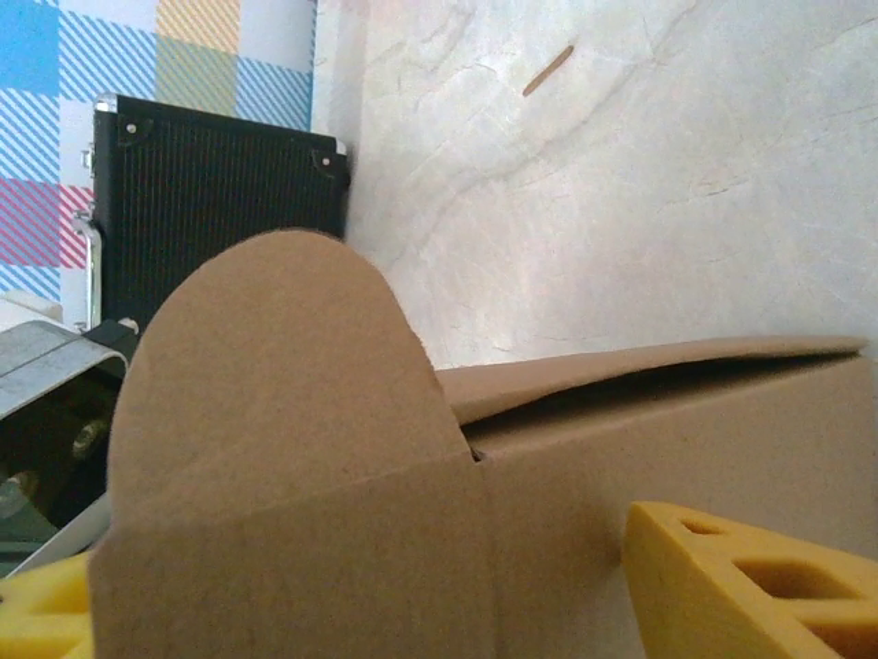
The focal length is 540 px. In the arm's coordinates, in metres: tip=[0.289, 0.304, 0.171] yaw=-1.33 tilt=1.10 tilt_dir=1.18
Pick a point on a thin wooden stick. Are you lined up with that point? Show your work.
Thin wooden stick: pixel (559, 61)
Where the gripper would land, going straight down: (846, 456)
Offset right in the picture ≈ -0.114 m
Offset up in the picture ≈ 0.198 m
Picture right, in the arm's axes = (cos(yaw), sin(yaw)) = (cos(-1.33), sin(-1.33)) = (0.238, -0.971)
Picture up, in the arm's axes = (-sin(yaw), cos(yaw)) = (0.971, 0.238)
Move = offset right × picture right + offset up × picture up = -0.114 × (0.238, -0.971) + 0.198 × (0.971, 0.238) = (0.165, 0.158) m
Goal = tip + move = (0.289, 0.304) + (0.165, 0.158) = (0.454, 0.462) m
Length of the move = √(0.165² + 0.158²) = 0.228 m
Lined up (within 0.02 m)? 0.228 ≥ 0.02, so no
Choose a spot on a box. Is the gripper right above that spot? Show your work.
Box: pixel (324, 497)
Where the gripper would land, going straight down: (846, 456)
Offset right in the picture ≈ 0.019 m, ignoring height (the point only appears left of the landing spot because of the viewpoint)
Offset up in the picture ≈ 0.013 m, ignoring height (the point only appears below the landing spot because of the viewpoint)
Picture right, in the arm's axes = (cos(yaw), sin(yaw)) = (cos(-1.33), sin(-1.33)) = (0.238, -0.971)
Picture up, in the arm's axes = (-sin(yaw), cos(yaw)) = (0.971, 0.238)
Move = offset right × picture right + offset up × picture up = 0.019 × (0.238, -0.971) + 0.013 × (0.971, 0.238) = (0.017, -0.015) m
Goal = tip + move = (0.289, 0.304) + (0.017, -0.015) = (0.306, 0.289) m
Length of the move = √(0.017² + (-0.015)²) = 0.023 m
Lined up (within 0.02 m)? 0.023 ≥ 0.02, so no
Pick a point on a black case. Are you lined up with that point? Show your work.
Black case: pixel (190, 181)
Where the gripper would land, going straight down: (846, 456)
Offset right in the picture ≈ -0.388 m
Offset up in the picture ≈ 0.194 m
Picture right, in the arm's axes = (cos(yaw), sin(yaw)) = (cos(-1.33), sin(-1.33)) = (0.238, -0.971)
Picture up, in the arm's axes = (-sin(yaw), cos(yaw)) = (0.971, 0.238)
Move = offset right × picture right + offset up × picture up = -0.388 × (0.238, -0.971) + 0.194 × (0.971, 0.238) = (0.096, 0.423) m
Goal = tip + move = (0.289, 0.304) + (0.096, 0.423) = (0.385, 0.727) m
Length of the move = √(0.096² + 0.423²) = 0.434 m
Lined up (within 0.02 m)? 0.434 ≥ 0.02, so no
